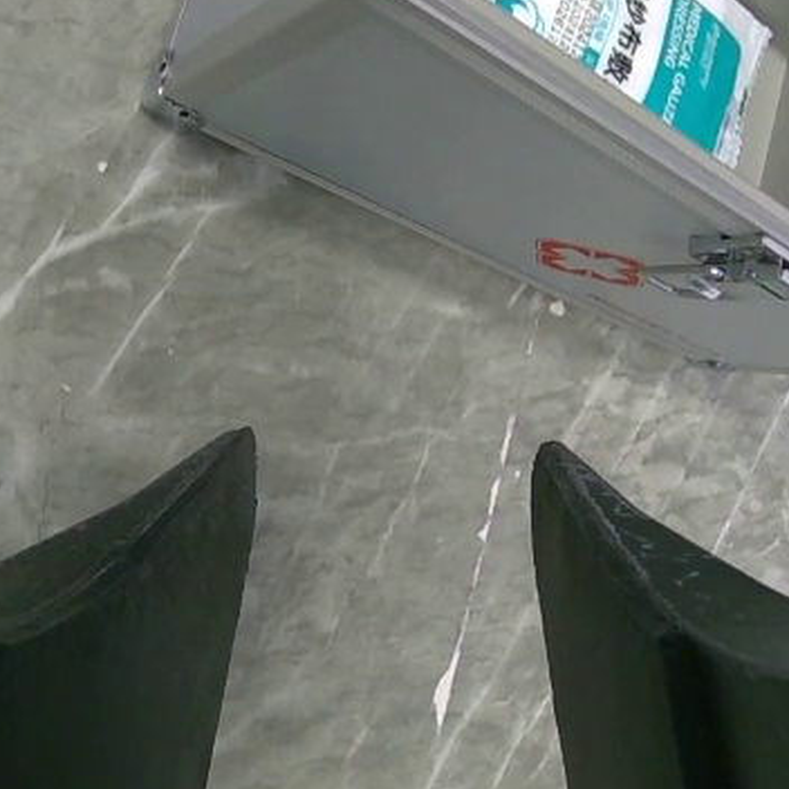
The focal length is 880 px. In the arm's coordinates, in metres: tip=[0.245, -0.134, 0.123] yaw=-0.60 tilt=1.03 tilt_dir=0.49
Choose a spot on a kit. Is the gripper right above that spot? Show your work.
Kit: pixel (453, 144)
Going straight down, the gripper lands at: (160, 409)
Gap right in the picture: about 0.039 m
Gap up in the picture: about 0.063 m
Picture right, in the arm's axes = (cos(yaw), sin(yaw)) = (cos(-0.60), sin(-0.60)) = (0.825, -0.565)
Picture up, in the arm's axes = (-sin(yaw), cos(yaw)) = (0.565, 0.825)
Move = gap right * picture right + gap up * picture up = 0.039 * (0.825, -0.565) + 0.063 * (0.565, 0.825) = (0.068, 0.030) m
Target = tip + move = (0.245, -0.134) + (0.068, 0.030) = (0.313, -0.104) m
Length of the move = sqrt(0.068^2 + 0.030^2) = 0.074 m
Lined up (within 0.02 m)? 0.074 >= 0.02, so no
